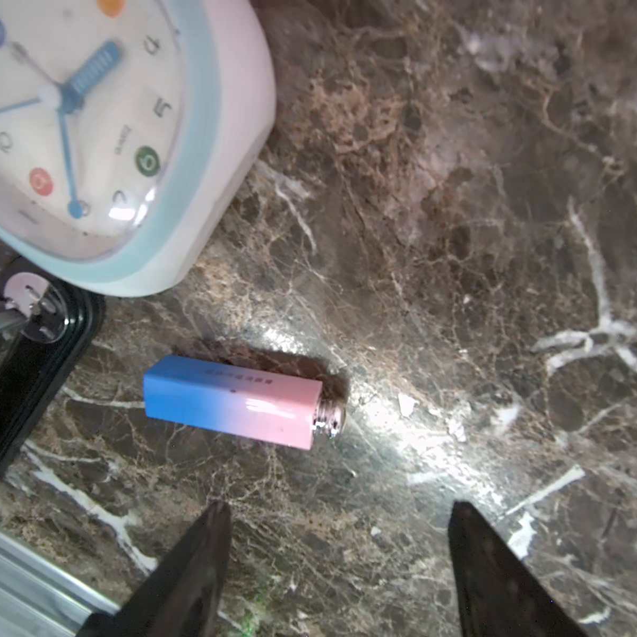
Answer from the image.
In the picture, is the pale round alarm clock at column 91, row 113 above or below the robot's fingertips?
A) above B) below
A
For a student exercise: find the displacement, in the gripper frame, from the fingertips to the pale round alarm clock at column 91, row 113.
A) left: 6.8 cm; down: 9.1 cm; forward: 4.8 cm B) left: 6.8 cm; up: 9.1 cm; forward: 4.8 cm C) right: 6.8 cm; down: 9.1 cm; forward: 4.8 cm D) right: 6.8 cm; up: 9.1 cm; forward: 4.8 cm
B
